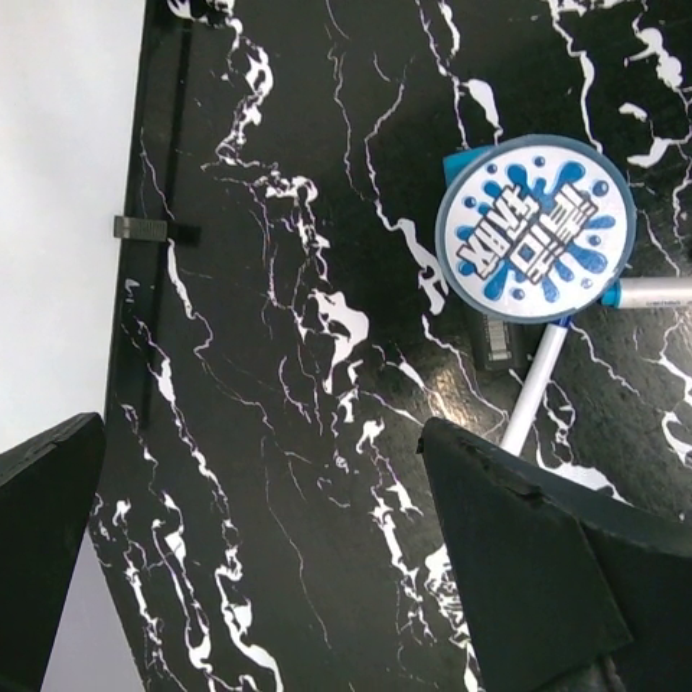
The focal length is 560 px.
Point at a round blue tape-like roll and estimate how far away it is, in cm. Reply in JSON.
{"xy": [535, 229], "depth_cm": 19.3}
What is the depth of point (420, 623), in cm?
30.9
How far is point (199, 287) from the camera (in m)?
0.35
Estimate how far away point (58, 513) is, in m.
0.12
